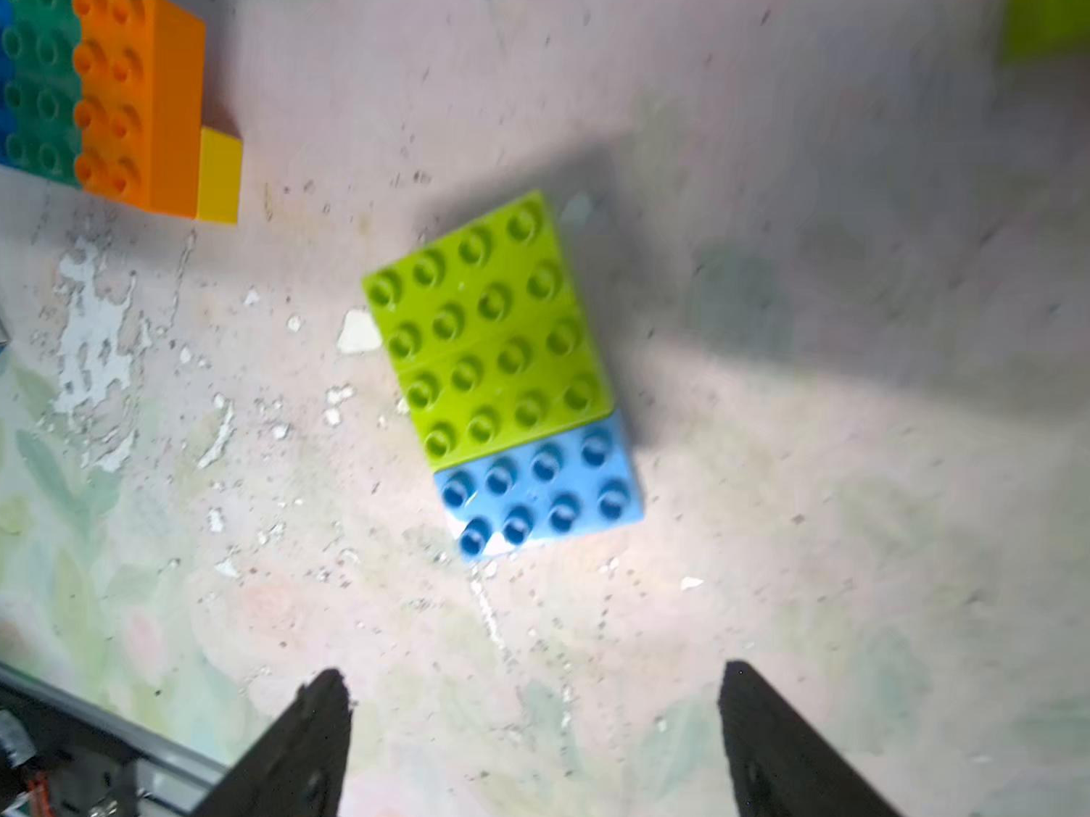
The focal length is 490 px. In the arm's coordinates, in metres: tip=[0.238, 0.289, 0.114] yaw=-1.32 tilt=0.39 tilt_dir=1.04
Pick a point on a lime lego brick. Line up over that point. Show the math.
Lime lego brick: pixel (474, 305)
Going straight down, the gripper lands at: (581, 540)
Offset right in the picture ≈ -0.035 m
Offset up in the picture ≈ 0.067 m
Picture right, in the arm's axes = (cos(yaw), sin(yaw)) = (cos(-1.32), sin(-1.32)) = (0.248, -0.969)
Picture up, in the arm's axes = (-sin(yaw), cos(yaw)) = (0.969, 0.248)
Move = offset right × picture right + offset up × picture up = -0.035 × (0.248, -0.969) + 0.067 × (0.969, 0.248) = (0.056, 0.051) m
Goal = tip + move = (0.238, 0.289) + (0.056, 0.051) = (0.294, 0.340) m
Length of the move = √(0.056² + 0.051²) = 0.076 m
Lined up to begin with (within 0.02 m)? 0.076 ≥ 0.02, so no
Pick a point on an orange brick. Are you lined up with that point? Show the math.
Orange brick: pixel (141, 51)
Going straight down, the gripper lands at: (581, 540)
Offset right in the picture ≈ -0.153 m
Offset up in the picture ≈ 0.144 m
Picture right, in the arm's axes = (cos(yaw), sin(yaw)) = (cos(-1.32), sin(-1.32)) = (0.248, -0.969)
Picture up, in the arm's axes = (-sin(yaw), cos(yaw)) = (0.969, 0.248)
Move = offset right × picture right + offset up × picture up = -0.153 × (0.248, -0.969) + 0.144 × (0.969, 0.248) = (0.102, 0.184) m
Goal = tip + move = (0.238, 0.289) + (0.102, 0.184) = (0.340, 0.473) m
Length of the move = √(0.102² + 0.184²) = 0.210 m
Lined up (within 0.02 m)? 0.210 ≥ 0.02, so no
